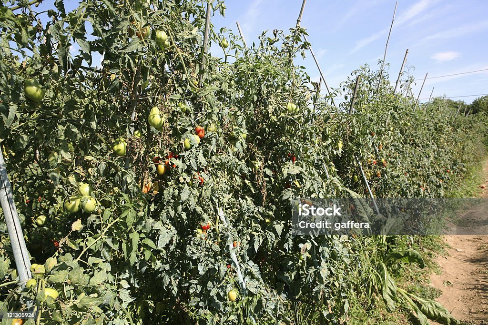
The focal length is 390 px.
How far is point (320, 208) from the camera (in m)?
2.590
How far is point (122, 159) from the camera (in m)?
1.809
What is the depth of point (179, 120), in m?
1.907
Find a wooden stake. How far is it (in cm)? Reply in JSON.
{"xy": [319, 69], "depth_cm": 325.0}
